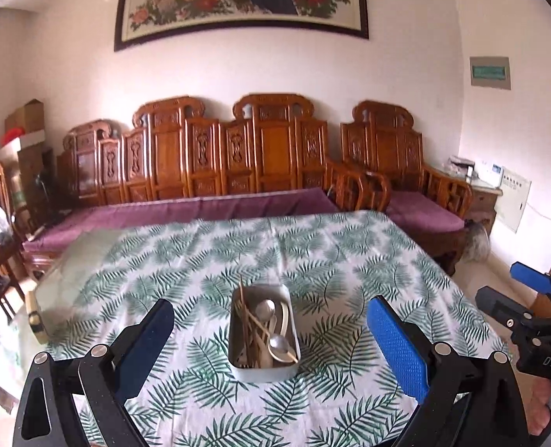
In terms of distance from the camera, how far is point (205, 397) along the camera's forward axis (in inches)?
12.47

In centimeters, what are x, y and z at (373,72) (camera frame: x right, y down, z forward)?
(71.4, -110.1, 138.8)

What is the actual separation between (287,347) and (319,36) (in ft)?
5.781

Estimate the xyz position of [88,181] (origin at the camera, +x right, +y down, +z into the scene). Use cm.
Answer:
(-139.8, -33.6, 138.4)

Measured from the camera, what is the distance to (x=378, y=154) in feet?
5.108

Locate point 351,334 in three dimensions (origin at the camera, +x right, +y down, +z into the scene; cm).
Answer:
(15.9, 23.1, 44.6)

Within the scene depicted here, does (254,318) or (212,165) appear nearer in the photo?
(254,318)

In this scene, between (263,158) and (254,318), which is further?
(263,158)

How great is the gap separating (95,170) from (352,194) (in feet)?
5.681

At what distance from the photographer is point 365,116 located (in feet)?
4.902

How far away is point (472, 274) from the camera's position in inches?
51.06

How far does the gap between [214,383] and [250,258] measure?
39.8cm

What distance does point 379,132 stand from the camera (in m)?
1.520

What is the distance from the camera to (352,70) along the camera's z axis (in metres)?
1.379

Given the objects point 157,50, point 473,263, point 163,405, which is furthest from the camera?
point 473,263

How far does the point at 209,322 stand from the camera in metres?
0.477

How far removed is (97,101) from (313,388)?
2025 mm

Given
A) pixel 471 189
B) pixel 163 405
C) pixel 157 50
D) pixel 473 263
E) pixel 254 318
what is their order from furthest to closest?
pixel 473 263, pixel 157 50, pixel 471 189, pixel 254 318, pixel 163 405

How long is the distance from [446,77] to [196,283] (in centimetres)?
236.8

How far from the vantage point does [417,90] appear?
1447 mm

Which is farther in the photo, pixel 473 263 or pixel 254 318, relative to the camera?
pixel 473 263

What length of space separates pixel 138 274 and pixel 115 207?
1.056 meters

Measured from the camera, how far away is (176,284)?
1.923 feet
